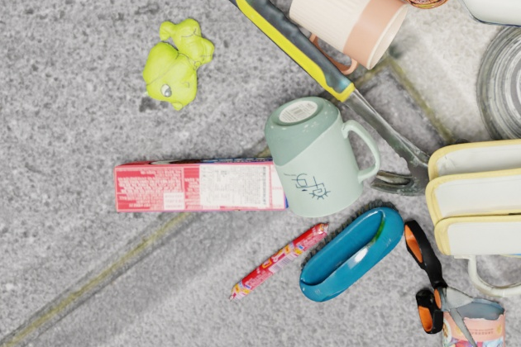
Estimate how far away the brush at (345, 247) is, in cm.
84.5
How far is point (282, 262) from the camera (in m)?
0.88
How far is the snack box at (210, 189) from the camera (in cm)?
88.1
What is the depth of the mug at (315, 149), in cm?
79.7
